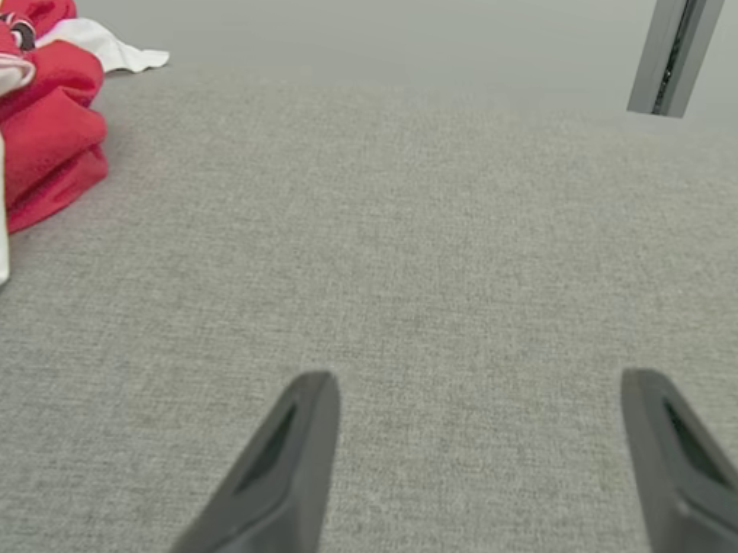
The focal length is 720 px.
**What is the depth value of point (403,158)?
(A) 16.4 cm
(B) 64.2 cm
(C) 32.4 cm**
C

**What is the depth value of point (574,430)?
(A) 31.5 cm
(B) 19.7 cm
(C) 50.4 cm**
B

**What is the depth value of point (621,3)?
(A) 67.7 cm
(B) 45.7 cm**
A

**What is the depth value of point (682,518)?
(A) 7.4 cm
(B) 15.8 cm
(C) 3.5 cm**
A

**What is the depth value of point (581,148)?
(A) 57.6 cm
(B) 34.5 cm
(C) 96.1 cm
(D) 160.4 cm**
B

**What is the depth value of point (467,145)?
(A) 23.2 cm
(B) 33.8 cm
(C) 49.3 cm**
B

